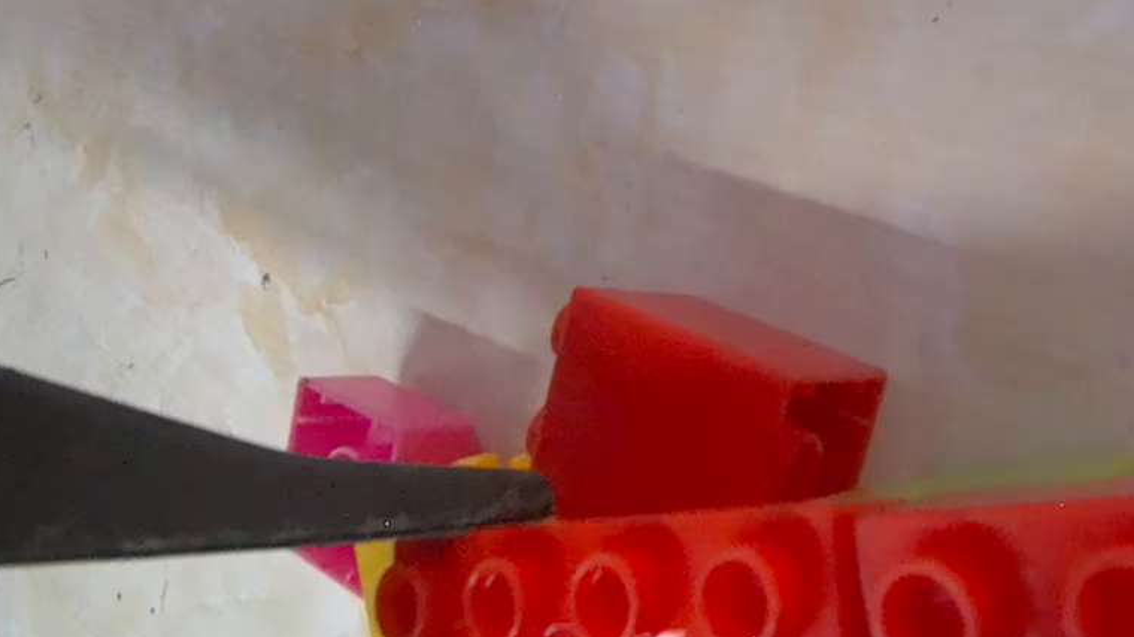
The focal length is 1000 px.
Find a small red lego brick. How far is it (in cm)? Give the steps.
Position in the image: (699, 410)
Edge pixels: (547, 402), (873, 422)
Apparent span = sqrt((873 - 547)^2 + (422 - 402)^2) = 327 px
Physical span: about 4.9 cm
Distance from the camera = focal length * physical span / apparent span = 1000 * 4.9 / 327 = 15.0 cm
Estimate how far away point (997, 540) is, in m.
0.085
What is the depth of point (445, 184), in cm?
21.3
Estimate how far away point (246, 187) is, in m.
0.256
